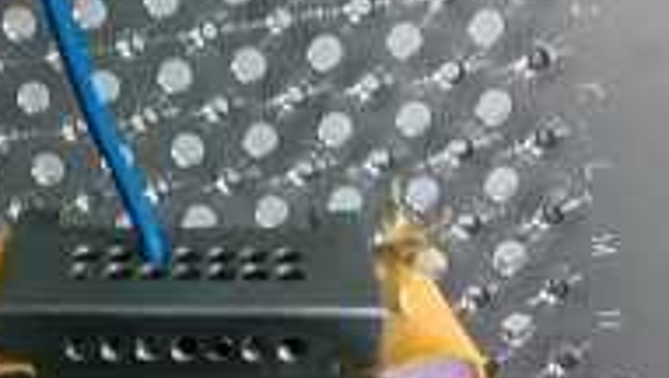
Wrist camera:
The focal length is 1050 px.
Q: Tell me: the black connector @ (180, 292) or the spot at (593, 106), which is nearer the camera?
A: In the depth comparison of the black connector @ (180, 292) and the spot at (593, 106), the closer one is the black connector @ (180, 292).
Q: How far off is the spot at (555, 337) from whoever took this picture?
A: The spot at (555, 337) lies at roughly 11.5 in from the camera.
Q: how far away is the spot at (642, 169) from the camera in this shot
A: The spot at (642, 169) lies at roughly 11.1 in from the camera.
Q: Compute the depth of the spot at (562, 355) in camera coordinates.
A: Looking through the camera, the spot at (562, 355) is about 11.6 in away.
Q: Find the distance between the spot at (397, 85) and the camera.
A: Looking through the camera, the spot at (397, 85) is about 10.9 in away.
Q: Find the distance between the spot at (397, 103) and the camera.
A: The spot at (397, 103) is at a depth of 11.0 in.
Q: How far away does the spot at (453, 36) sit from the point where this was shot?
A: The spot at (453, 36) lies at roughly 10.8 in from the camera.
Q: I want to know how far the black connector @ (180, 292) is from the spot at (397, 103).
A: A straight line from the black connector @ (180, 292) to the spot at (397, 103) would be 6.6 in long.
